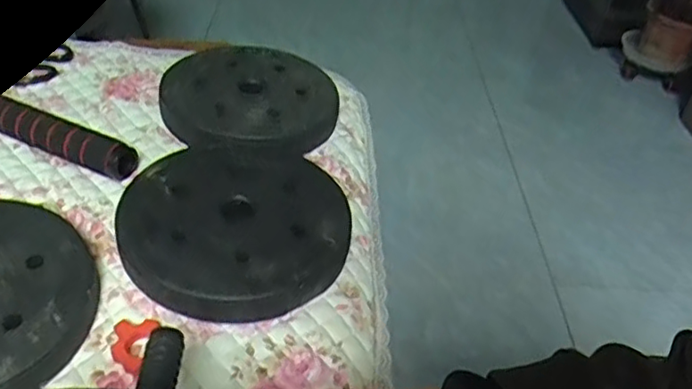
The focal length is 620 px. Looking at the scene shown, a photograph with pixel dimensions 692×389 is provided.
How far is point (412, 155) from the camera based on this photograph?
4.963 feet

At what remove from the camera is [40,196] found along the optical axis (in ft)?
2.067

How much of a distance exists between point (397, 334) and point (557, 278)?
376 millimetres

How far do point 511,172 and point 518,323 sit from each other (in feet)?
1.613

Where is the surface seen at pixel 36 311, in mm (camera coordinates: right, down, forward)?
(-246, 93, 494)

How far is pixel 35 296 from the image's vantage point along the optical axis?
0.505 m

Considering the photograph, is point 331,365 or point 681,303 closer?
point 331,365

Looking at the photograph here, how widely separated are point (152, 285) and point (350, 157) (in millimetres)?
319

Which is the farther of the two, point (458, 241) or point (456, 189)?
point (456, 189)

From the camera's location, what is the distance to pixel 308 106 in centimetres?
77.6

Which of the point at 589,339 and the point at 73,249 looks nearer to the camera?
the point at 73,249

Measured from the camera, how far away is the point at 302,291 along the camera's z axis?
54.0 centimetres

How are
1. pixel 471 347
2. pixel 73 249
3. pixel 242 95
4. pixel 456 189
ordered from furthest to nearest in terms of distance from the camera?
1. pixel 456 189
2. pixel 471 347
3. pixel 242 95
4. pixel 73 249

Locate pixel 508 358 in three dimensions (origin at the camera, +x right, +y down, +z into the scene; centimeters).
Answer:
(28.0, 28.1, 107.1)

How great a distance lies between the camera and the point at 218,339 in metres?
0.521

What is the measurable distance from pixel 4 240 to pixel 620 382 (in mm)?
496

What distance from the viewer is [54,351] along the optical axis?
0.478m

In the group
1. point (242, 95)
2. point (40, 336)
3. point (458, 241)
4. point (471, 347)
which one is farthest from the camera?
point (458, 241)

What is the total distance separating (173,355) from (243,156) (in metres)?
0.307

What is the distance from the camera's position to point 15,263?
0.526m

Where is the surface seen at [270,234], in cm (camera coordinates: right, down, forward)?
(-7.0, 3.7, 57.9)

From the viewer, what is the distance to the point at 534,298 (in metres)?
1.203

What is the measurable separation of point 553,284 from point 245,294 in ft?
2.883
